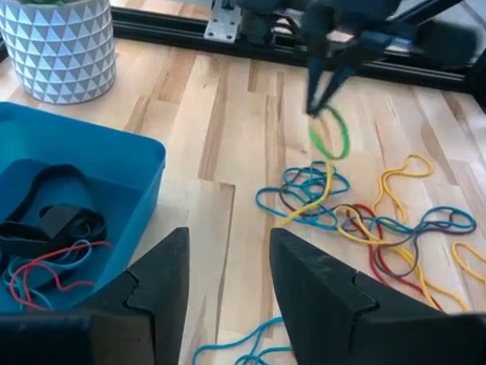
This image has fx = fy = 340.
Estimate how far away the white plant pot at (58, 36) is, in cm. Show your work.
Physical size ≈ 12.2 cm
Edges: (6, 47), (113, 47)
Apparent size = 113 - 6 = 107 px
Depth = focal length · physical size / apparent size = 340 · 12.2 / 107 = 38.8 cm
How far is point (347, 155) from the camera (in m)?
0.42
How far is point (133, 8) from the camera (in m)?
0.64
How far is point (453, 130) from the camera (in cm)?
47.3
